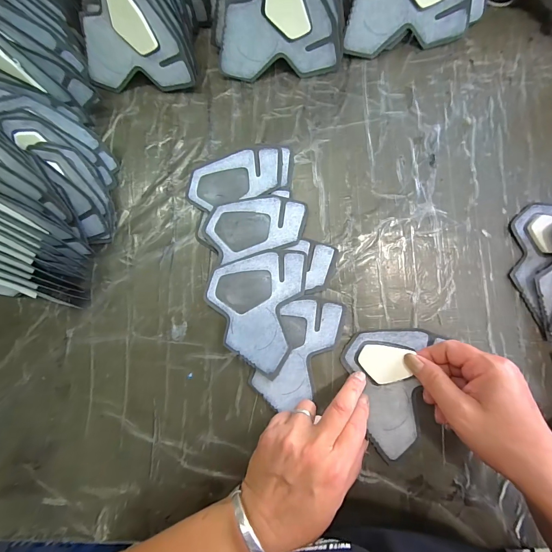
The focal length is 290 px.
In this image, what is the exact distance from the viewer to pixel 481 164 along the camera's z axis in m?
0.29

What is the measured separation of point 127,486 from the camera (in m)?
0.30

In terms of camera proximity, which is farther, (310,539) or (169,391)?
(169,391)

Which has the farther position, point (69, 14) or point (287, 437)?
point (69, 14)

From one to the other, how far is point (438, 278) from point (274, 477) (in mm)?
238

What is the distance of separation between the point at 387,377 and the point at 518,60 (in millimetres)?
356

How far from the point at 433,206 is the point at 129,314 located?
1.138 ft

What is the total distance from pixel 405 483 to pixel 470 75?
0.42 metres

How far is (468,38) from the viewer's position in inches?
11.87

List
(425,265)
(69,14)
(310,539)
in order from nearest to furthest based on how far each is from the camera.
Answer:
(310,539) < (425,265) < (69,14)

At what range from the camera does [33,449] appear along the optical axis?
32.4 centimetres

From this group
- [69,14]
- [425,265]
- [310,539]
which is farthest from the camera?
[69,14]

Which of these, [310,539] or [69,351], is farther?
[69,351]

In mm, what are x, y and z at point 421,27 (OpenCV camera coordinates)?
(152, -259, 294)

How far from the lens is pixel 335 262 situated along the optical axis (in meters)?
0.31

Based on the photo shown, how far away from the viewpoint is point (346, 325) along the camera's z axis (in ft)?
0.99

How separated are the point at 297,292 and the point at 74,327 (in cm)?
24.7

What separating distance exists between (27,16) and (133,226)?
0.22 m

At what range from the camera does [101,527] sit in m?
0.31

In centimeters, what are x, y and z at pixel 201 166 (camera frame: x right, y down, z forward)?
(-8.3, -12.3, 32.9)

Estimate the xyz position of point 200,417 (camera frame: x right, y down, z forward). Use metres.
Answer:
(-0.077, 0.145, 0.308)

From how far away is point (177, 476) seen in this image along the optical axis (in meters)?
0.30

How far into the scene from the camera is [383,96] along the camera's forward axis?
0.31m
